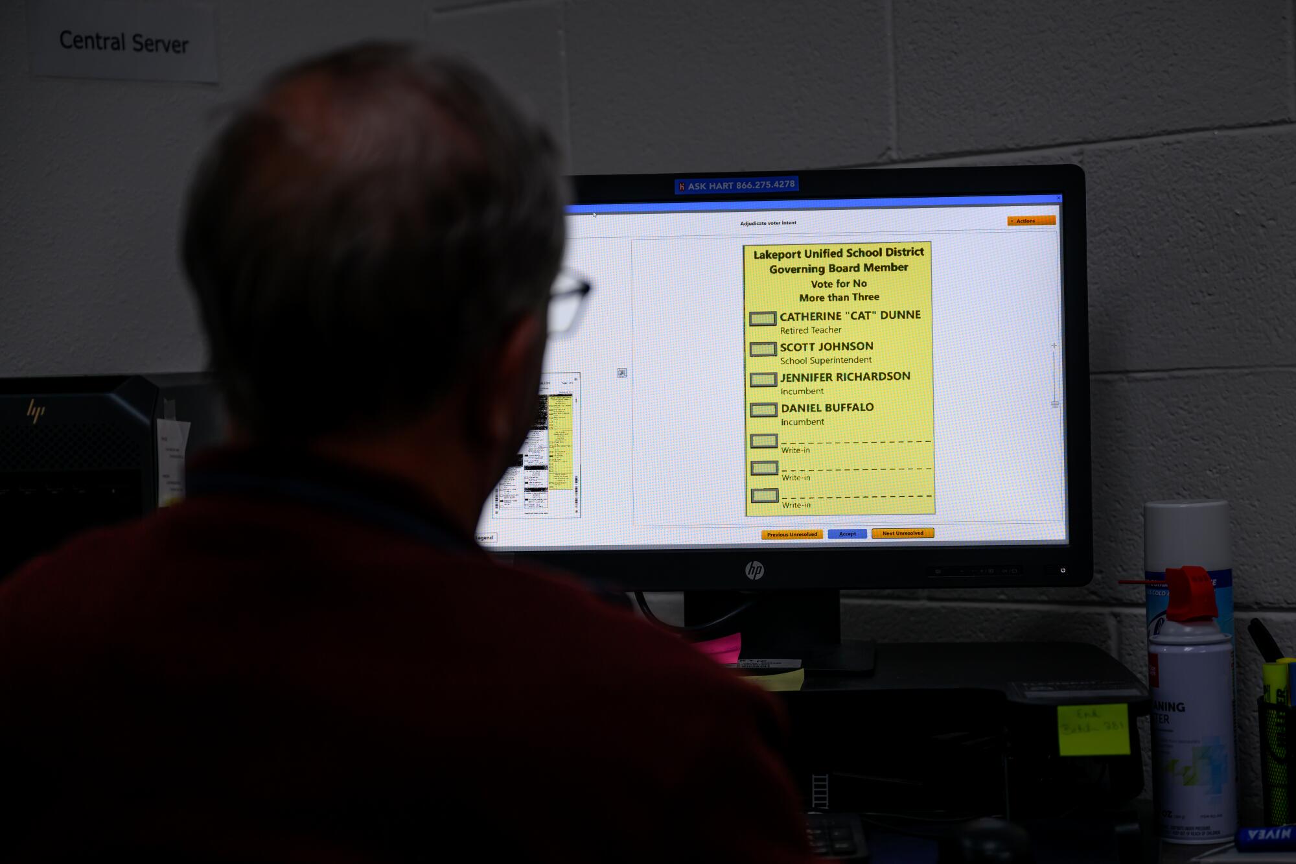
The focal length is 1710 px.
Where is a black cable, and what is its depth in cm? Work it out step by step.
Pixel: (688, 625)
Endpoints: (639, 610), (750, 607)
Apparent size = √((750 − 639)² + (610 − 607)²) = 111 px
Physical size ≈ 9.7 cm
Distance from the camera = focal length × physical size ÷ apparent size = 1710 × 9.7 ÷ 111 = 149.4 cm
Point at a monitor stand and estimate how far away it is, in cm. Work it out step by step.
Pixel: (785, 628)
Endpoints: (684, 598), (873, 653)
Apparent size = √((873 − 684)² + (653 − 598)²) = 197 px
Physical size ≈ 16.7 cm
Distance from the camera = focal length × physical size ÷ apparent size = 1710 × 16.7 ÷ 197 = 145.0 cm
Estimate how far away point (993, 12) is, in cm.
157.3
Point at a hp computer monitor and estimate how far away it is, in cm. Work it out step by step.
Pixel: (814, 384)
Endpoints: (534, 426), (1083, 348)
Apparent size = √((1083 − 534)² + (426 − 348)²) = 555 px
Physical size ≈ 45.5 cm
Distance from the camera = focal length × physical size ÷ apparent size = 1710 × 45.5 ÷ 555 = 140.2 cm
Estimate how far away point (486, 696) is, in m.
0.817
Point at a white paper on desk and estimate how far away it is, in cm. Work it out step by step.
Pixel: (171, 461)
Endpoints: (168, 505), (173, 420)
Apparent size = √((173 − 168)² + (505 − 420)²) = 85 px
Physical size ≈ 6.7 cm
Distance from the camera = focal length × physical size ÷ apparent size = 1710 × 6.7 ÷ 85 = 134.8 cm
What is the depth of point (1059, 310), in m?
1.388
